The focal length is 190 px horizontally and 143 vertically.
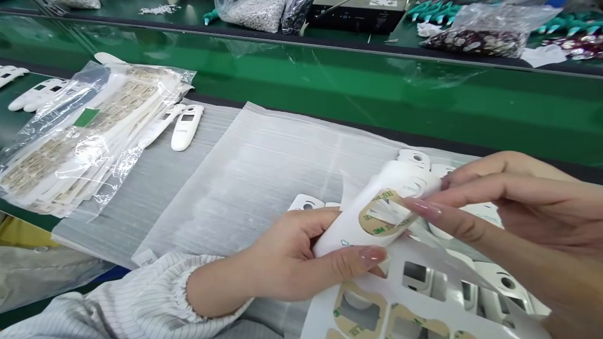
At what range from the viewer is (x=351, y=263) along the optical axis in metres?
0.14

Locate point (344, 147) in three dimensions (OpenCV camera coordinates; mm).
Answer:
(67, -51, 334)

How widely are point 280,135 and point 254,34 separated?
0.46 m

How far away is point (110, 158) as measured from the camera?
257mm

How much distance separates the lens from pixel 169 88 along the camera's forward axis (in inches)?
12.35

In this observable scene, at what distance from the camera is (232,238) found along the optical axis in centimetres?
25.1

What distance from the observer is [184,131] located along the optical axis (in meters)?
0.30

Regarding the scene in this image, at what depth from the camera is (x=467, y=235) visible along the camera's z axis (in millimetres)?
127

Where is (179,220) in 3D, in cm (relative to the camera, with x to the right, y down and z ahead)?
(-17.1, 9.6, 24.7)

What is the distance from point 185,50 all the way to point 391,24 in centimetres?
111.5

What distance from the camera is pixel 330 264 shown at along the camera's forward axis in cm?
13.8

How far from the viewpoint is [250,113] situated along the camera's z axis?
32.4cm

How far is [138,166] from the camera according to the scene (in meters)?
0.27

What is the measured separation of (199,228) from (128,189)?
148 mm

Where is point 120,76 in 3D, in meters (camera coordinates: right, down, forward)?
(-0.384, -0.264, 0.301)

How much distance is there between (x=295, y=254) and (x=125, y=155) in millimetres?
329

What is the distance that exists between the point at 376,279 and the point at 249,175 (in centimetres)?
20.6

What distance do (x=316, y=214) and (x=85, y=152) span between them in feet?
1.29
